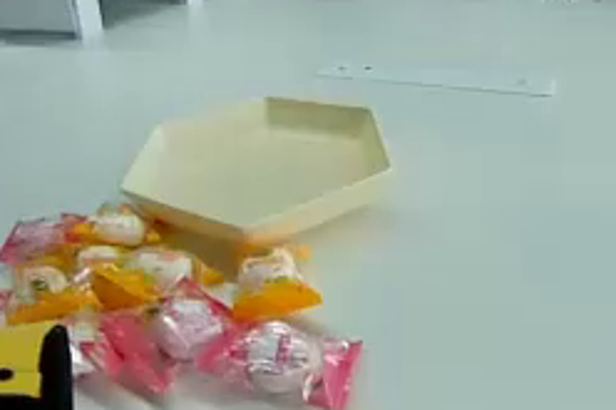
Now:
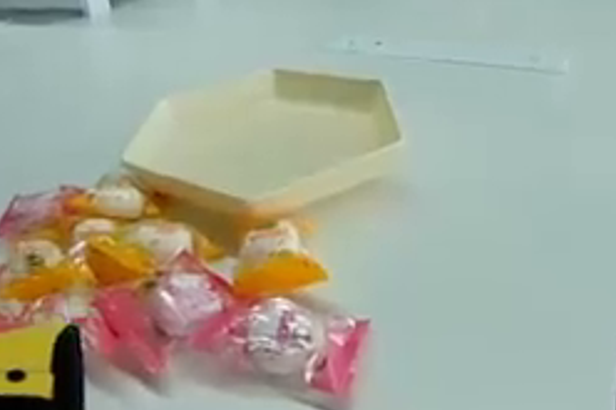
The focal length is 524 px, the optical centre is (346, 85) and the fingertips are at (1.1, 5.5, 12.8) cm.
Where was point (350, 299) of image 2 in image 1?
[342, 321]
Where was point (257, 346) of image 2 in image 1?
[257, 368]
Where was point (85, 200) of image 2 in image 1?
[87, 227]
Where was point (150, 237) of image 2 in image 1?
[152, 264]
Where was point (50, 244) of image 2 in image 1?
[55, 271]
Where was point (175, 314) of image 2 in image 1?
[178, 338]
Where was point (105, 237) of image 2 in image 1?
[109, 264]
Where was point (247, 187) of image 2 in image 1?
[242, 214]
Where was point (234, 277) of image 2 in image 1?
[233, 301]
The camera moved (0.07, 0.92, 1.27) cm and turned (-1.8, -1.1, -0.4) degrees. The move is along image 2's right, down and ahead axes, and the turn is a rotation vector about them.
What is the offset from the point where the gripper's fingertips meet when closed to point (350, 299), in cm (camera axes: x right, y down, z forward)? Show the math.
In image 1: (342, 321)
Lens distortion: too large to triangulate
Depth: about 25.5 cm
Right of the camera: about 0.2 cm
Down from the camera: about 11.1 cm
From the fingertips = (right, down, depth) - fingertips = (0.2, 11.1, 25.5) - (1.1, 5.5, 12.8) = (-0.9, 5.6, 12.7) cm
Is that point where the fingertips would close? no
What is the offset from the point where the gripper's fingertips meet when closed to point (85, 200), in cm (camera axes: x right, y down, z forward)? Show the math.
In image 1: (87, 227)
Lens distortion: too large to triangulate
Depth: about 30.7 cm
Right of the camera: about -17.1 cm
Down from the camera: about 7.5 cm
From the fingertips = (right, down, depth) - fingertips = (-17.1, 7.5, 30.7) - (1.1, 5.5, 12.8) = (-18.2, 2.0, 17.9) cm
Is that point where the fingertips would close? no
